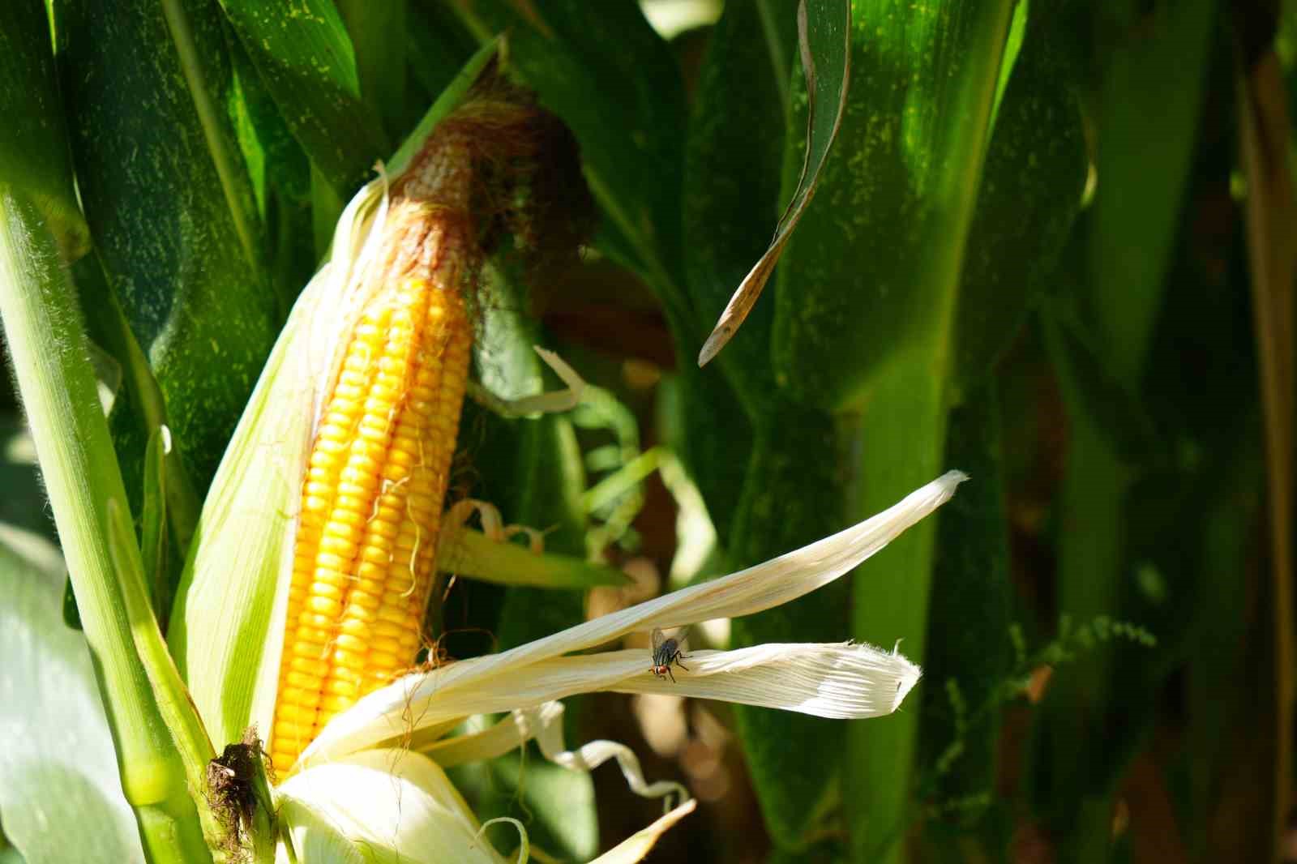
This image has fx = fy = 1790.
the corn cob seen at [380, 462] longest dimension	18 cm
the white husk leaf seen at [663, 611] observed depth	46 cm
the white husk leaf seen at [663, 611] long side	18 cm
